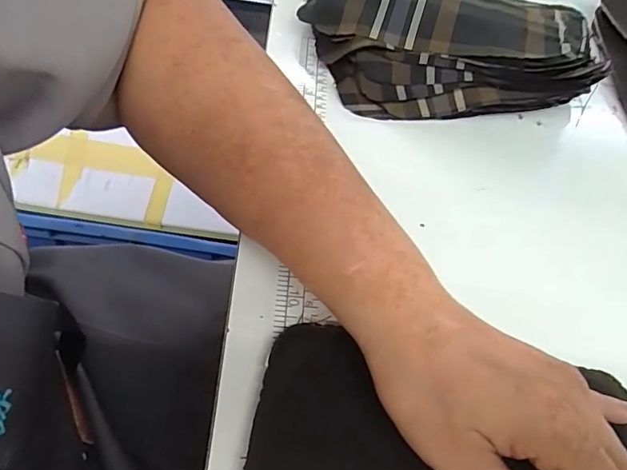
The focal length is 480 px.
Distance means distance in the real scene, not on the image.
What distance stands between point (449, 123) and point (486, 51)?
5.6cm

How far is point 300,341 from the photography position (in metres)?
0.241

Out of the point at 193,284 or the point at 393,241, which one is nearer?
the point at 393,241

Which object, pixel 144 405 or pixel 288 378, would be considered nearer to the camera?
pixel 288 378

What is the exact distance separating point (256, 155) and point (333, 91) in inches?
6.65

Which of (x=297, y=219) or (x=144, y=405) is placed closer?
(x=297, y=219)

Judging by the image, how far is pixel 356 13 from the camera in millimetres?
376

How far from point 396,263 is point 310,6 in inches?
10.72

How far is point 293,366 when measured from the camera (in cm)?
23.2

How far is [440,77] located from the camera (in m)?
0.360

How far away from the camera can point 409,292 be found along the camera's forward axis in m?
0.208

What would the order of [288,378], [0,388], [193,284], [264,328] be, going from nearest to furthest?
[0,388], [288,378], [264,328], [193,284]

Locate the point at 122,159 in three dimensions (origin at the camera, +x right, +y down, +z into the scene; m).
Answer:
(-0.285, -0.112, 0.752)

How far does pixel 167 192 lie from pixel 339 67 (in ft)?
1.491

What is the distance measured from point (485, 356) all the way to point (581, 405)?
4.2 cm

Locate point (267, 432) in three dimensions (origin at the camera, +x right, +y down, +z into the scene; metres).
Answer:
(-0.020, 0.088, 0.211)

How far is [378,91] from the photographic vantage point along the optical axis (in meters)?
0.369

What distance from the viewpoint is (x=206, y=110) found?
0.235 m

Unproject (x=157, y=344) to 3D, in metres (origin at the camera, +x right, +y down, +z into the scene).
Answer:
(-0.106, 0.076, 0.333)

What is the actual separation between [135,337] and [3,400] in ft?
0.466

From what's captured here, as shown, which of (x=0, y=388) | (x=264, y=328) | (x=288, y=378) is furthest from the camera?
(x=264, y=328)

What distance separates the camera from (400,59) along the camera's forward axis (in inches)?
14.37

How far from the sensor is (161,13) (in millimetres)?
242
